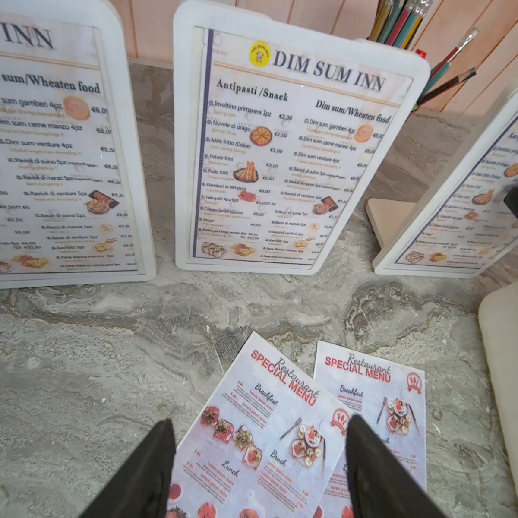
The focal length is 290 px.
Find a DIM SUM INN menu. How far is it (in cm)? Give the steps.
Pixel: (283, 156)
Endpoints: (245, 272), (305, 29)
Apparent size = √((305 - 245)² + (272 - 29)²) = 250 px
True size ≈ 21.1 cm
Distance = focal length × true size / apparent size = 290 × 21.1 / 250 = 24.5 cm
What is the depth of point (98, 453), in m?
0.25
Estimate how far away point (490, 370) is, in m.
0.34
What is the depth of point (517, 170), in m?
0.27
